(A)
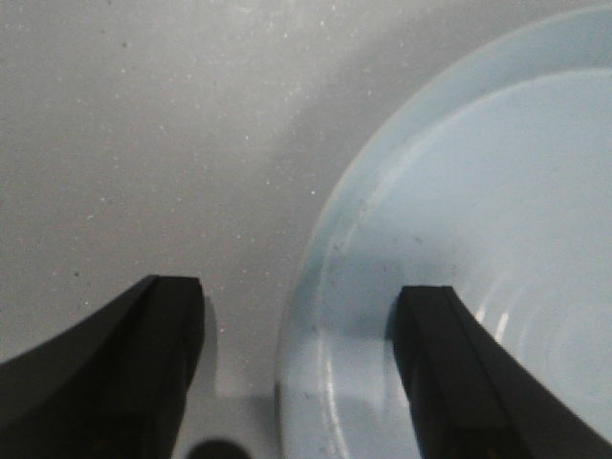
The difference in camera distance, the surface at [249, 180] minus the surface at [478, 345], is 35 millimetres.
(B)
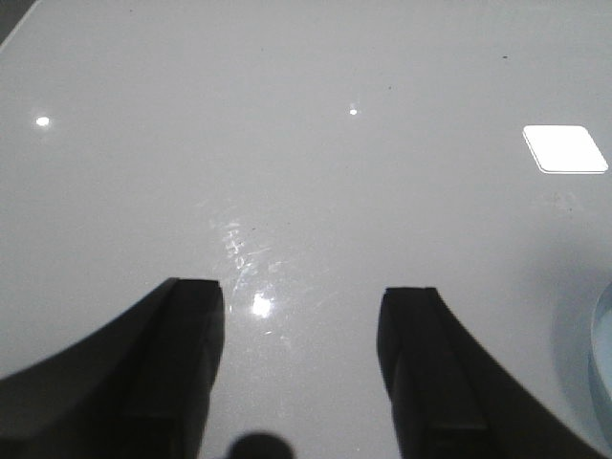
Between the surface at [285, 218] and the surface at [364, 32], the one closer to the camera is the surface at [285, 218].
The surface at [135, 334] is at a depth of 87 millimetres.
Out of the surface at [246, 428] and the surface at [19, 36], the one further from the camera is the surface at [19, 36].
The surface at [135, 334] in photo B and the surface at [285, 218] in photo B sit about 318 millimetres from each other.
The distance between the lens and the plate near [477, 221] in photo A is 129 millimetres.
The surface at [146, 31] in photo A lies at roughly 123 millimetres from the camera.
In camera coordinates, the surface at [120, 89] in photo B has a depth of 529 millimetres.
